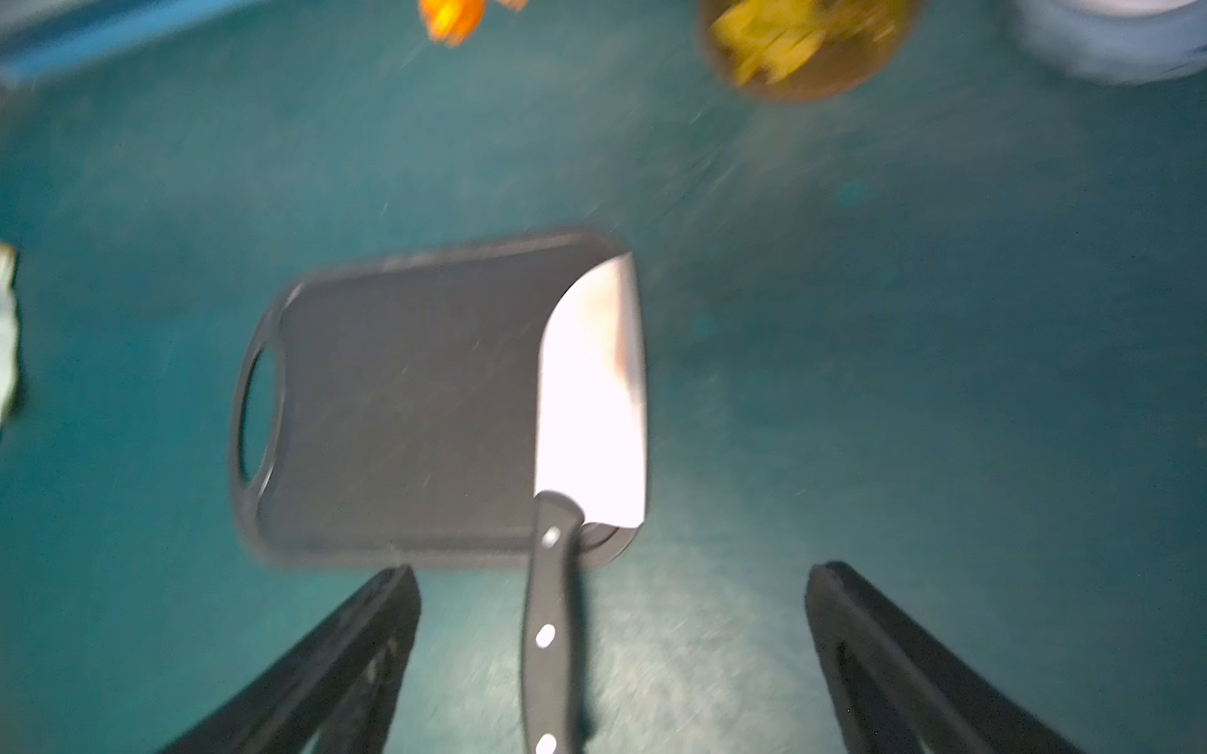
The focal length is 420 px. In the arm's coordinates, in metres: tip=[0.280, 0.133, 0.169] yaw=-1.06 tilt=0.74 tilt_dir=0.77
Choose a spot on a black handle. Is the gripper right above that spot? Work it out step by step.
Black handle: pixel (551, 689)
Where the gripper would land: (671, 533)
Offset right in the image: about -0.065 m
Offset up in the image: about -0.076 m
Image right, in the arm's axes = (cos(yaw), sin(yaw)) = (cos(-1.06), sin(-1.06)) = (0.489, -0.872)
Image up, in the arm's axes = (-sin(yaw), cos(yaw)) = (0.872, 0.489)
Move = offset right * image right + offset up * image up = -0.065 * (0.489, -0.872) + (-0.076) * (0.872, 0.489) = (-0.098, 0.020) m
New position = tip + move = (0.280, 0.133) + (-0.098, 0.020) = (0.182, 0.153) m
Distance to move = sqrt((-0.098)^2 + 0.020^2) = 0.100 m
Lined up (within 0.02 m)? 0.100 >= 0.02, so no
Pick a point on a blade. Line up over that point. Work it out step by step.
Blade: pixel (593, 357)
Where the gripper would land: (671, 533)
Offset right in the image: about -0.047 m
Offset up in the image: about 0.101 m
Image right, in the arm's axes = (cos(yaw), sin(yaw)) = (cos(-1.06), sin(-1.06)) = (0.489, -0.872)
Image up, in the arm's axes = (-sin(yaw), cos(yaw)) = (0.872, 0.489)
Move = offset right * image right + offset up * image up = -0.047 * (0.489, -0.872) + 0.101 * (0.872, 0.489) = (0.065, 0.090) m
New position = tip + move = (0.280, 0.133) + (0.065, 0.090) = (0.345, 0.223) m
Distance to move = sqrt(0.065^2 + 0.090^2) = 0.111 m
Already lined up (within 0.02 m)? 0.111 >= 0.02, so no
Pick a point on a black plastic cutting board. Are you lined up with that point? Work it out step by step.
Black plastic cutting board: pixel (391, 477)
Where the gripper would land: (671, 533)
Offset right in the image: about -0.189 m
Offset up in the image: about 0.028 m
Image right, in the arm's axes = (cos(yaw), sin(yaw)) = (cos(-1.06), sin(-1.06)) = (0.489, -0.872)
Image up, in the arm's axes = (-sin(yaw), cos(yaw)) = (0.872, 0.489)
Move = offset right * image right + offset up * image up = -0.189 * (0.489, -0.872) + 0.028 * (0.872, 0.489) = (-0.068, 0.179) m
New position = tip + move = (0.280, 0.133) + (-0.068, 0.179) = (0.212, 0.312) m
Distance to move = sqrt((-0.068)^2 + 0.179^2) = 0.191 m
Lined up (within 0.02 m)? 0.191 >= 0.02, so no
